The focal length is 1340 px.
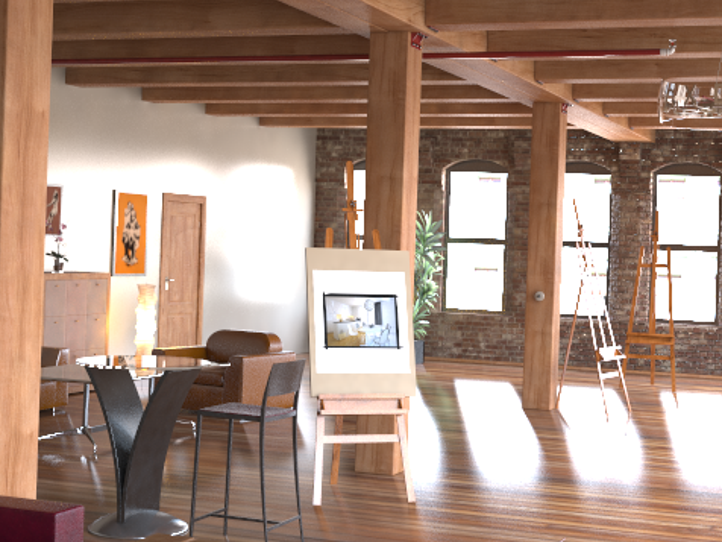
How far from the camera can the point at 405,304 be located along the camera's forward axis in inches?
341

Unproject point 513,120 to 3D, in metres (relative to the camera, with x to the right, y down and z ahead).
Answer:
(1.89, -1.86, 16.57)

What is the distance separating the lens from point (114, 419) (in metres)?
7.31

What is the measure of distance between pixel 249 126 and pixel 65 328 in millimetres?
5170

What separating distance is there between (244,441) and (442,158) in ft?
29.2

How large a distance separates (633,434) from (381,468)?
131 inches

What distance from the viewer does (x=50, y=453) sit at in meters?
9.88

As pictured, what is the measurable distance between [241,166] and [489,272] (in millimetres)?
3864

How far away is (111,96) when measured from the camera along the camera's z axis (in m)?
14.6

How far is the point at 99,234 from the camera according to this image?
14.5 meters

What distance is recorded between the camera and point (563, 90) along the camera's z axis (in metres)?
13.0

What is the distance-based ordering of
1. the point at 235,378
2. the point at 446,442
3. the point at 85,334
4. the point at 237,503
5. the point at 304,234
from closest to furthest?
the point at 237,503
the point at 446,442
the point at 235,378
the point at 85,334
the point at 304,234

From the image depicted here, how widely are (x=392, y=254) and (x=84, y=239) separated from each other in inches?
251

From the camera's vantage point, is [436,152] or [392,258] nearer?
[392,258]

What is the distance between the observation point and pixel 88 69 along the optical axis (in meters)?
13.7

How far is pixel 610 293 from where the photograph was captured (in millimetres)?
18090

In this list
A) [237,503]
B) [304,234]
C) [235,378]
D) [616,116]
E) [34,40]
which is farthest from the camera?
[304,234]

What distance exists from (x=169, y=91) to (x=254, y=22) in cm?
550

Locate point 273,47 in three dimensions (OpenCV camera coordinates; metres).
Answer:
(-0.73, -1.88, 11.30)

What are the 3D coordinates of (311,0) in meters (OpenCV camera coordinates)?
(-0.30, -1.66, 8.26)

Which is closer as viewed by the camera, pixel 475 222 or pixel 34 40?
pixel 34 40

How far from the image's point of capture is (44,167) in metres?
5.48

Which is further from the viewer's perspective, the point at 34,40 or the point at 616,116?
the point at 616,116
